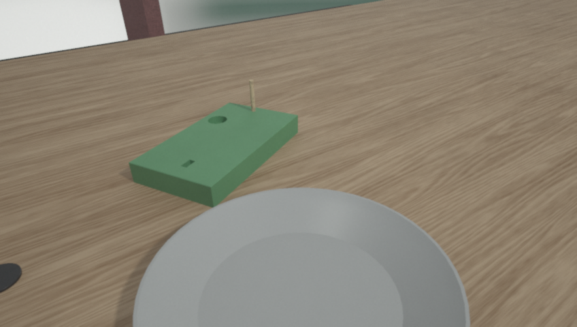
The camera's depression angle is 31 deg.
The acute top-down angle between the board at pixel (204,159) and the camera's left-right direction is 62 deg.
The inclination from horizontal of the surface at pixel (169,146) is 0 deg.
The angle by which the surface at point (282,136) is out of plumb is 0 deg.
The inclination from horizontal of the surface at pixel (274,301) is 0 deg.
